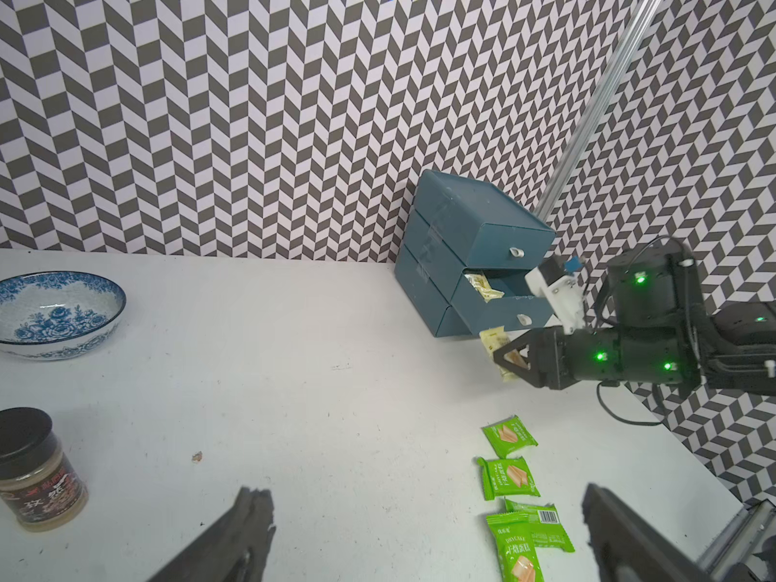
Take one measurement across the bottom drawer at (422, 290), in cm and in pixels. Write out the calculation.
Real span: about 20.7 cm
Edges: (398, 254), (452, 335)
Span in pixels = sqrt((452 - 398)^2 + (335 - 254)^2) = 97 px
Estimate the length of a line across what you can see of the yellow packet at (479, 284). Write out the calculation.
Real span: about 6.7 cm
Edges: (467, 273), (496, 298)
Span in pixels = sqrt((496 - 467)^2 + (298 - 273)^2) = 38 px
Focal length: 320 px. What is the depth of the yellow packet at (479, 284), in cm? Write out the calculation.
Depth = focal length * real span / span in pixels = 320 * 6.7 / 38 = 56.4 cm
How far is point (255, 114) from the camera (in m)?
0.512
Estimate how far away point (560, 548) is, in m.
0.401
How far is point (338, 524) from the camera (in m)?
0.347
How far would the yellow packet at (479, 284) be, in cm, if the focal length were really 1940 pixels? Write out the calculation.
Depth = focal length * real span / span in pixels = 1940 * 6.7 / 38 = 342.1 cm
